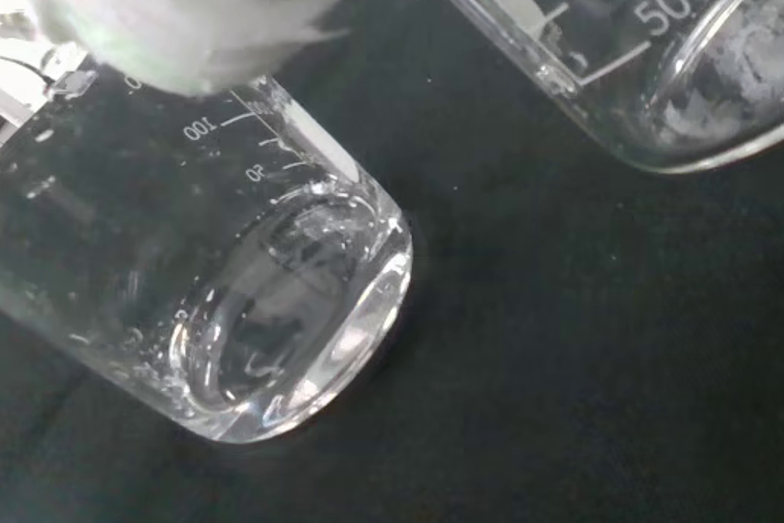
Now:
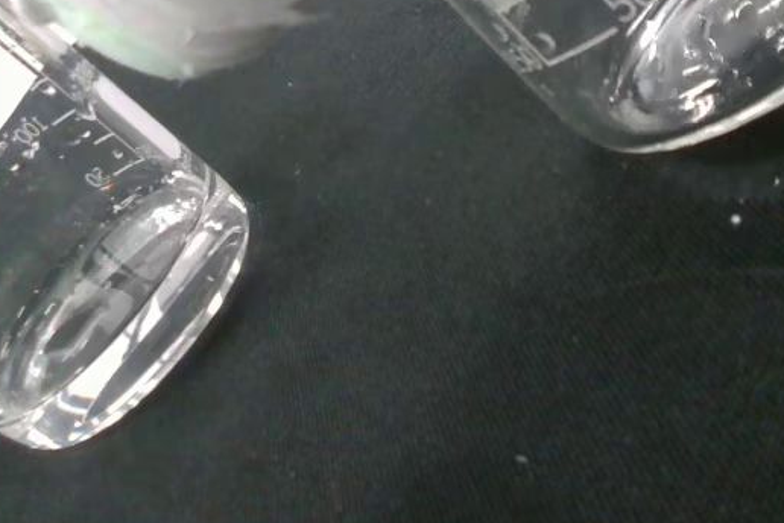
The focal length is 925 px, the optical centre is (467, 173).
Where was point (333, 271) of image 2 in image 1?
[514, 308]
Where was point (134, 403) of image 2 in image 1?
[313, 411]
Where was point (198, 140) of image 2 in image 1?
[333, 128]
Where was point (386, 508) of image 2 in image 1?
out of view
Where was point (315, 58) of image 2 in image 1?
[454, 57]
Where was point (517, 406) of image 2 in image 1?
[744, 497]
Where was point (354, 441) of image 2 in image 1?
[567, 500]
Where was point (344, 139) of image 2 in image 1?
[503, 159]
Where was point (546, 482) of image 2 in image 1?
out of view
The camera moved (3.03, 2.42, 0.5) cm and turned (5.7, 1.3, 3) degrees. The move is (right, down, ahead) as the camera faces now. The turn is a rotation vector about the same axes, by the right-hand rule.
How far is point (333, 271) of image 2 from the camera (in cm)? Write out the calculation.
Same point in image 1: (514, 308)
Lens distortion: small
Without the rotation = (514, 308) rotated by (-5.7, -1.3, -3) degrees = (503, 401)
Shift in x = 503 - 333 = 170 px
Pixels from centre = 503 - 467 = 36 px
Depth = (focal length × move right - pixels from centre × move ahead) / shift = (925 × 3.03 - 36 × 0.5) / 170 = (2802.75 - 18) / 170 = 2784.75 / 170 = 16.4 cm
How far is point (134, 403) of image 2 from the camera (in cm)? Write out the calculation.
Same point in image 1: (313, 411)
Lens distortion: small
Without the rotation = (313, 411) rotated by (-5.7, -1.3, -3) degrees = (302, 522)
Shift in x = 302 - 134 = 168 px
Pixels from centre = 302 - 467 = -165 px
Depth = (focal length × move right - pixels from centre × move ahead) / shift = (925 × 3.03 - (-165) × 0.5) / 168 = (2802.75 - (-82.5)) / 168 = 2885.25 / 168 = 17.2 cm
